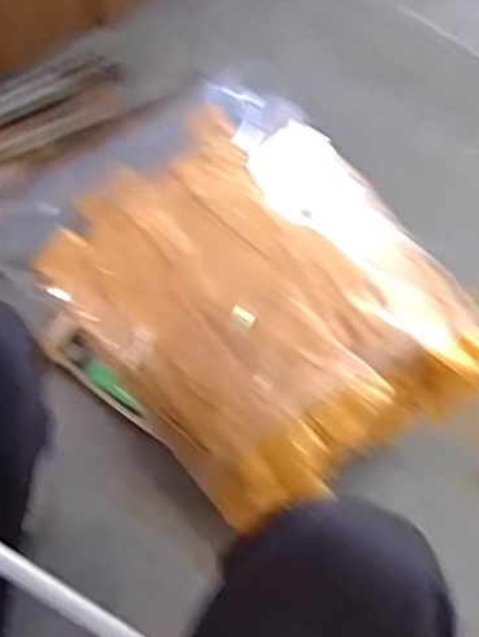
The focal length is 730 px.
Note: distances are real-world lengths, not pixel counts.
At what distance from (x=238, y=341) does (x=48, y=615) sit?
0.360 metres

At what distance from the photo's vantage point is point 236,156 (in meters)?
0.758

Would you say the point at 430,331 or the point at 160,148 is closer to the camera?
the point at 430,331

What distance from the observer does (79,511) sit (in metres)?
0.889

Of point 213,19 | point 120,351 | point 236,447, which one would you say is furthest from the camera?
point 213,19

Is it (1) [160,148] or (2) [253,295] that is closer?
(2) [253,295]

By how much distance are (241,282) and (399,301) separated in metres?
0.145

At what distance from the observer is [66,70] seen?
101.6 centimetres

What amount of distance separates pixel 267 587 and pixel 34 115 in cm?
77.6

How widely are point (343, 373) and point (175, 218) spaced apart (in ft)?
0.716

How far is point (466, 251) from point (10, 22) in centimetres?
70.1

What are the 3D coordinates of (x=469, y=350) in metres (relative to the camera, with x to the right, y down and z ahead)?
(0.206, 0.029, 0.695)

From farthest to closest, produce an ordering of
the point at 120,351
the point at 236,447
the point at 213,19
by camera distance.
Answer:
the point at 213,19, the point at 120,351, the point at 236,447

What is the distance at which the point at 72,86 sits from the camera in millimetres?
1018

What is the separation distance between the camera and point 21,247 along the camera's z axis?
3.104 feet

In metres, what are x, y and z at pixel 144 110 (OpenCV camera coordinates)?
(-0.131, -0.285, 0.996)

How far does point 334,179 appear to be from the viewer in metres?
0.780

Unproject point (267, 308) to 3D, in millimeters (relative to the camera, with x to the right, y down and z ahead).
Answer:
(23, -9, 663)

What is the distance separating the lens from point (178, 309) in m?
0.689

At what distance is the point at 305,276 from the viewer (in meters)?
0.676

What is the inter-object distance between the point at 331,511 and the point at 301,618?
62 millimetres

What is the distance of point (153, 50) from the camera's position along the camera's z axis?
3.426ft
